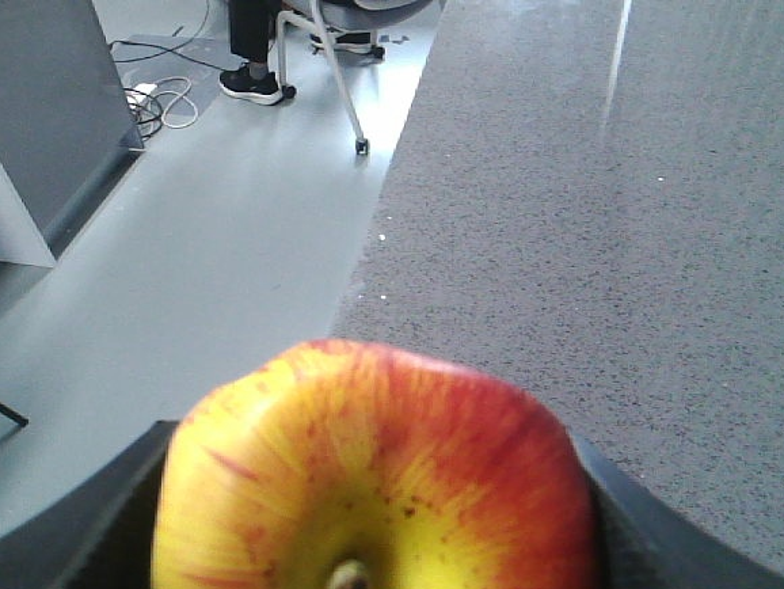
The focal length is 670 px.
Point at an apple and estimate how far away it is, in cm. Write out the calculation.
Location: (376, 501)
Opposite edges: (159, 495), (589, 495)
Span in the image = 589 - 159 = 430 px
True span ≈ 5.9 cm
Distance from the camera = focal length * true span / span in the image = 670 * 5.9 / 430 = 9.2 cm
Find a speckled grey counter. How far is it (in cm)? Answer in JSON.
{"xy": [613, 202], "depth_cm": 70.2}
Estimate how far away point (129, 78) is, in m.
2.815
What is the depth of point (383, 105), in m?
2.515
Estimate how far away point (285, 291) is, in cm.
186.1
